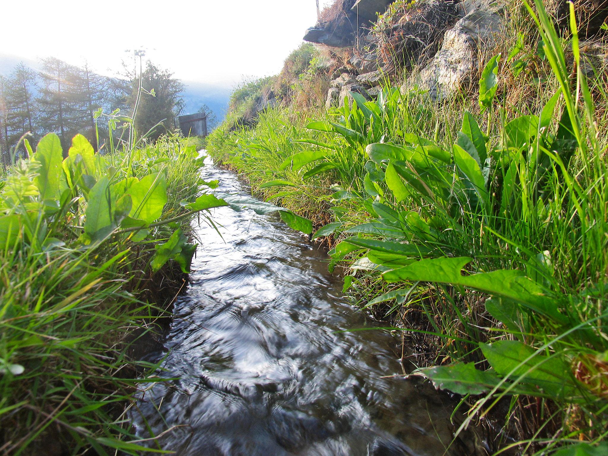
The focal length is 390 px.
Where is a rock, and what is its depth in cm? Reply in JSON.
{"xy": [461, 53], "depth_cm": 331.2}
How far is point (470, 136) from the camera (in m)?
1.803
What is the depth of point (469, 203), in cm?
174.1
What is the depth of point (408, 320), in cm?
193.7
